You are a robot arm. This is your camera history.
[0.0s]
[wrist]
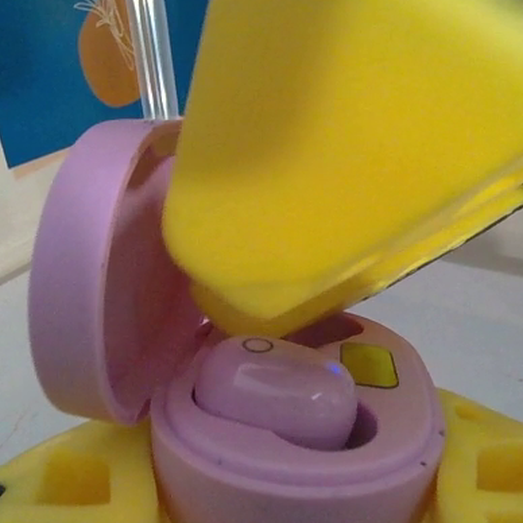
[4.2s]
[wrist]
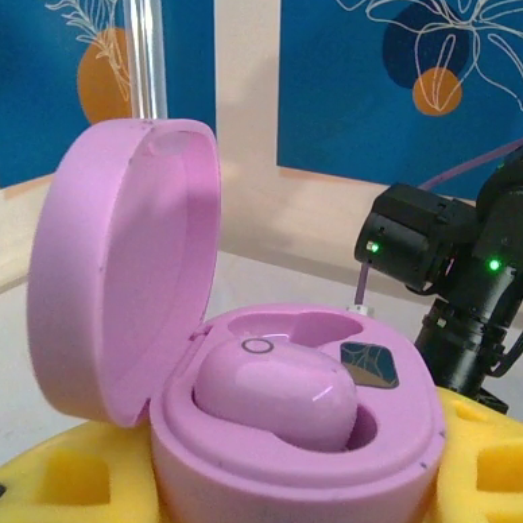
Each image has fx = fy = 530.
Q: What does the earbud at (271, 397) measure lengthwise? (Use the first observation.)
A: 2.0 cm
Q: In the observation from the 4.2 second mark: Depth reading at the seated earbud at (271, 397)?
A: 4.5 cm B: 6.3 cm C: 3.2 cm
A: B: 6.3 cm
